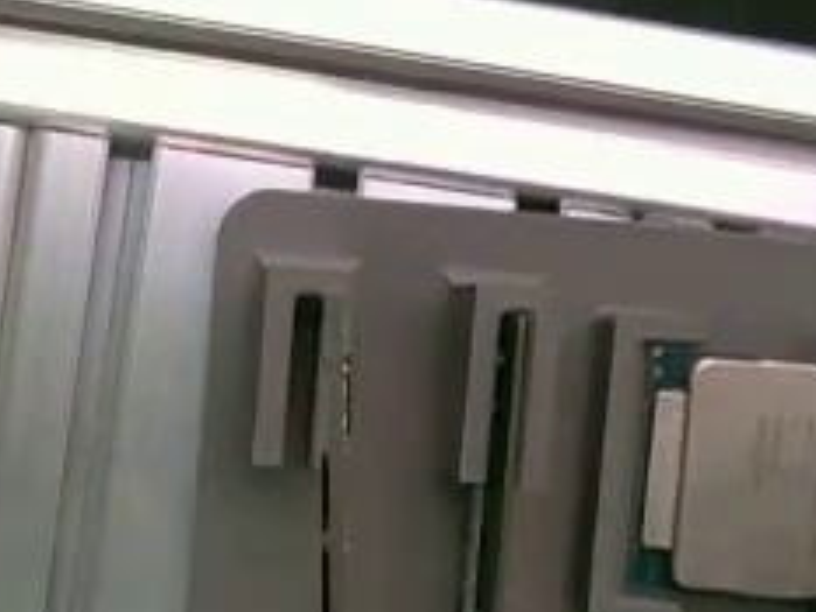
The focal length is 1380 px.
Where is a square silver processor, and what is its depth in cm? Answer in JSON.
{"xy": [782, 477], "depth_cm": 25.0}
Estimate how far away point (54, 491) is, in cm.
26.6
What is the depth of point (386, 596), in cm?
26.0
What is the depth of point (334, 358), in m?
0.241
